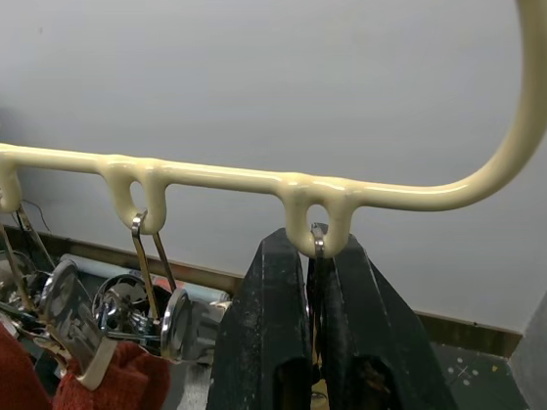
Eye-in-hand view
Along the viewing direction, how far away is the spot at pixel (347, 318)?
0.065 m
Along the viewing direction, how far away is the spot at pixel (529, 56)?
0.062 m
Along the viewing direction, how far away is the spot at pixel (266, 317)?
0.066 m
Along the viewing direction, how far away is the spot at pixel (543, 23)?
0.058 m
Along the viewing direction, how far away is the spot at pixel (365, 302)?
0.068 m
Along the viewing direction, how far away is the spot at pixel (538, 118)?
0.064 m
